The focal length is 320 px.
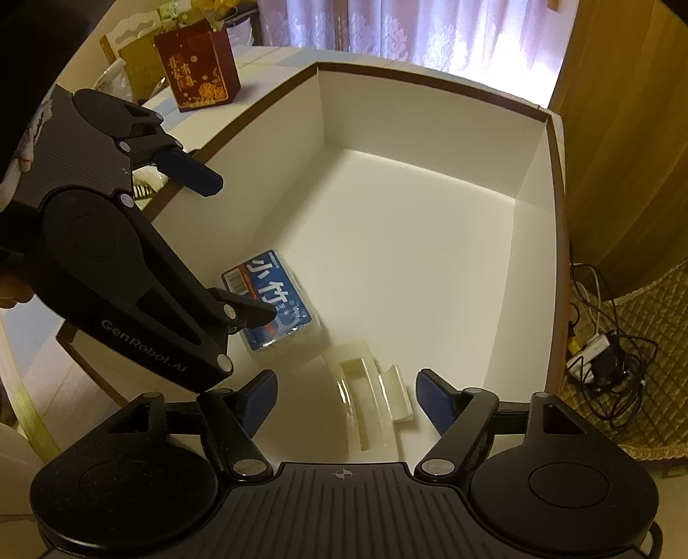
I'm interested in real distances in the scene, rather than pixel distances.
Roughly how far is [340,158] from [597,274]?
27.88 inches

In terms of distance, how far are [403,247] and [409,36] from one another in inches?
55.10

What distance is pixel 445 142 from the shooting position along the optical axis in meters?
0.302

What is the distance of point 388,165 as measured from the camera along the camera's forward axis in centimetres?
34.8

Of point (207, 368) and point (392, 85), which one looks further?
point (392, 85)

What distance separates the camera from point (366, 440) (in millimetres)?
191

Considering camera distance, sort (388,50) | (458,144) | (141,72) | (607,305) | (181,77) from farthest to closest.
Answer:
(388,50) → (141,72) → (607,305) → (181,77) → (458,144)

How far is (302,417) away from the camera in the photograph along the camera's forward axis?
0.224 meters

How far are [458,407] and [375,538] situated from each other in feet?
0.207

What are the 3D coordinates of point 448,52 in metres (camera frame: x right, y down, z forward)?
(0.467, -1.084, 1.060)

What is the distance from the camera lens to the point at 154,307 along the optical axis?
0.094 m

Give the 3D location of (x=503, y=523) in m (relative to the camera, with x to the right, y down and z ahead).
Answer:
(0.027, 0.037, 0.039)

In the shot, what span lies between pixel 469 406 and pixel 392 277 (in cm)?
19.9

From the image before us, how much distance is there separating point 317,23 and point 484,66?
799mm

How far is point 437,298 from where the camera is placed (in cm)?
26.5

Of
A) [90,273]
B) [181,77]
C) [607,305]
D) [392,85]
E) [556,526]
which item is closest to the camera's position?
[556,526]

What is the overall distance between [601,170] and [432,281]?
0.548 meters

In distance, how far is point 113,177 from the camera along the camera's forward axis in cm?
9.9

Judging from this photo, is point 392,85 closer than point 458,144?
Yes

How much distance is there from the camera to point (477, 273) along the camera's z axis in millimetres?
275

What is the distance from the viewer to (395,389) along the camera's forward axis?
0.643ft

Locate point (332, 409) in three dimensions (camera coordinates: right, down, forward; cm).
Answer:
(-0.8, 8.1, 22.6)

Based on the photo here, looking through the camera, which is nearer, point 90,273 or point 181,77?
point 90,273
